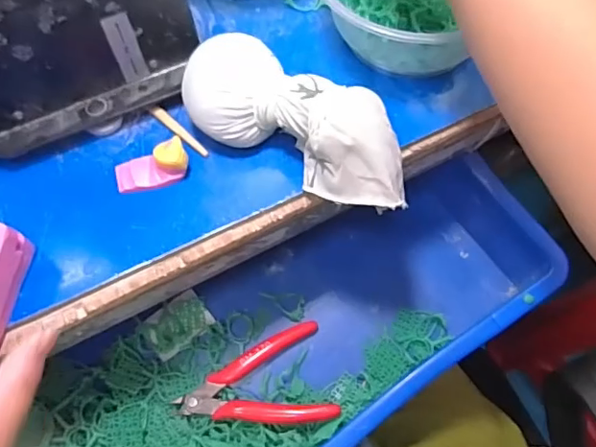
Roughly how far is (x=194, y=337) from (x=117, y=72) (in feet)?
0.686

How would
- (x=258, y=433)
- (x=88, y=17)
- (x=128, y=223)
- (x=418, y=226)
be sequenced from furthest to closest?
(x=418, y=226) → (x=258, y=433) → (x=128, y=223) → (x=88, y=17)

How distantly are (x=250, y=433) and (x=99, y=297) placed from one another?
0.554 feet

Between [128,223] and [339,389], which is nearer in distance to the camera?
[128,223]

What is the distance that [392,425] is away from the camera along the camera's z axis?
424mm

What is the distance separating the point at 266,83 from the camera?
0.304 meters

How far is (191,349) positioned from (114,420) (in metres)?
0.074

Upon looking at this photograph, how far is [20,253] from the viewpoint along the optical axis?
0.292m

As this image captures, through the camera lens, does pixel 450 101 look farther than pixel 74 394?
No

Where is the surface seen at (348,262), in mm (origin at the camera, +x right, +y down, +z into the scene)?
(43, 32, 444)

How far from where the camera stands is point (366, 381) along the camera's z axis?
0.414m

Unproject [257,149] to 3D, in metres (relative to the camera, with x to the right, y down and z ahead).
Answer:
(-0.025, -0.047, 0.336)

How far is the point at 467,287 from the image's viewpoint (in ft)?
1.426

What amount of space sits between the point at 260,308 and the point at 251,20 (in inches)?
8.66

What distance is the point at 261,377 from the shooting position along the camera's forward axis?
16.57 inches

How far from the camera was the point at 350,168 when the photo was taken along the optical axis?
0.982ft

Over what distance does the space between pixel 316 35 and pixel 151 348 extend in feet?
0.874

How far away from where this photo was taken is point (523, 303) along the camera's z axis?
0.357 m

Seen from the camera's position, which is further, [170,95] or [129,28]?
[170,95]

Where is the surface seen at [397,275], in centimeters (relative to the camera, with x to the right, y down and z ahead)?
(8.2, 4.3, 43.8)

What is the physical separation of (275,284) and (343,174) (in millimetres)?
164

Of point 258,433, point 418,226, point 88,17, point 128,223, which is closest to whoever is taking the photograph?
point 88,17

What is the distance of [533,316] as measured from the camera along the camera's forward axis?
846 millimetres
